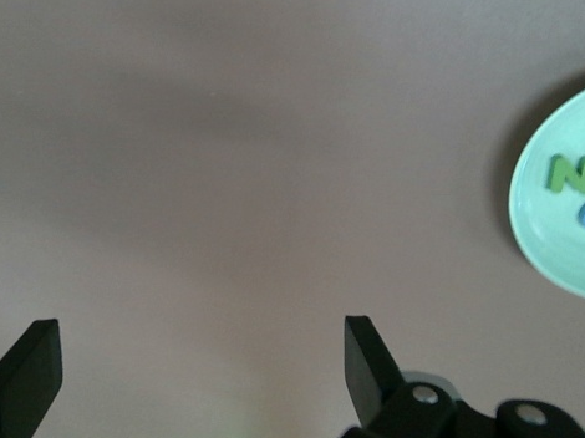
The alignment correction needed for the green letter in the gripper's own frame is 11.3 inches right and 0.5 inches up.
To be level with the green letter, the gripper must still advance 8.6 inches.
